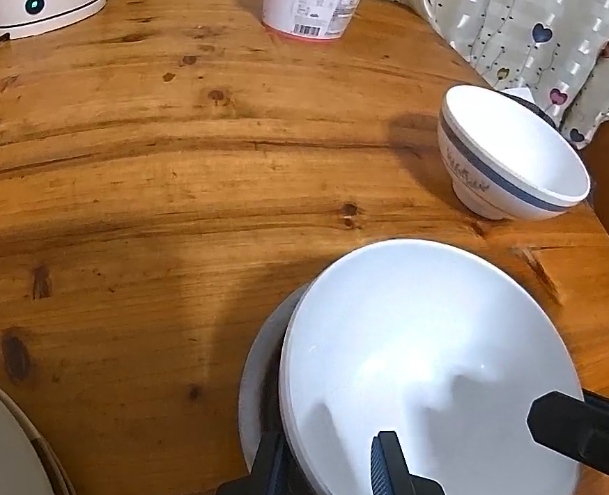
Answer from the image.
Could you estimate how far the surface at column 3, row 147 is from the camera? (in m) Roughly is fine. It's 0.24 m away.
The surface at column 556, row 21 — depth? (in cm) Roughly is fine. Looks like 71 cm.
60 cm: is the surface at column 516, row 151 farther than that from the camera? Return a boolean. false
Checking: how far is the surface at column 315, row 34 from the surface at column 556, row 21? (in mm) Roughly 663 mm in a straight line.
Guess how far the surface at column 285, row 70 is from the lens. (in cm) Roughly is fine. Depth: 35 cm.
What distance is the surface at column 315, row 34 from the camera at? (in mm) Its depth is about 401 mm.
